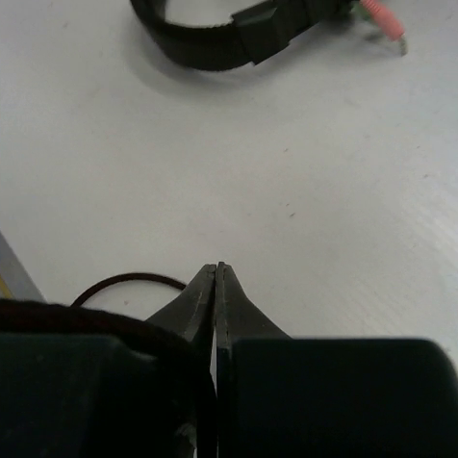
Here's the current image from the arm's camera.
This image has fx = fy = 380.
Q: Check whether the end effector's approach axis comes within 1.7 inches of the pink plug near <382, 20>. Answer in JSON.
A: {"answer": false}
Q: How far is the pink plug near <382, 20> in front of your fingers, counting only the direction they point (inches)? Answer in JSON.
A: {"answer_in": 5.5}
